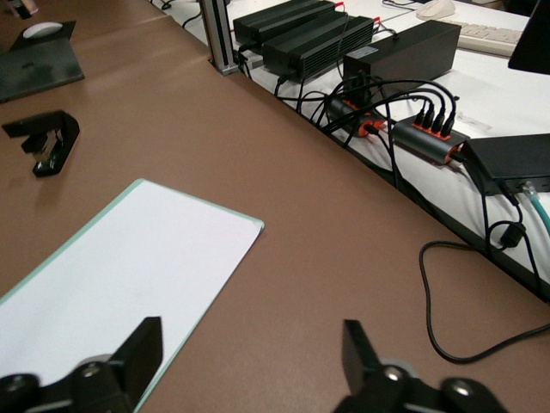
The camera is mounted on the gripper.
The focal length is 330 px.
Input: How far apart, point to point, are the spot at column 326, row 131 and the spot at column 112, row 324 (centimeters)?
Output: 40.4 centimeters
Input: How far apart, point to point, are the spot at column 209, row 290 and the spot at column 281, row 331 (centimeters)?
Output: 9.1 centimeters
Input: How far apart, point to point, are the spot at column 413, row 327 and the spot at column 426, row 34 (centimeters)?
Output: 52.2 centimeters
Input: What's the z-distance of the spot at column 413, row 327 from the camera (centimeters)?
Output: 30.9 centimeters
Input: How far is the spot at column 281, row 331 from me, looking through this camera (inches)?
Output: 12.5 inches
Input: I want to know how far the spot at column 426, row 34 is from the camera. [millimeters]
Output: 587 millimeters
